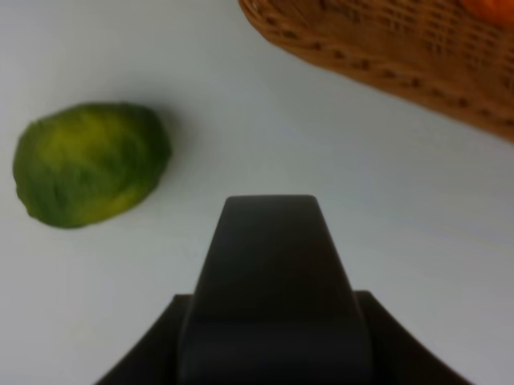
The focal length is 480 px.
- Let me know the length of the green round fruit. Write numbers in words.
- eight centimetres
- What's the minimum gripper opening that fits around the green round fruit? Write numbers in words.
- six centimetres
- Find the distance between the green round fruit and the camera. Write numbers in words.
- twenty-four centimetres
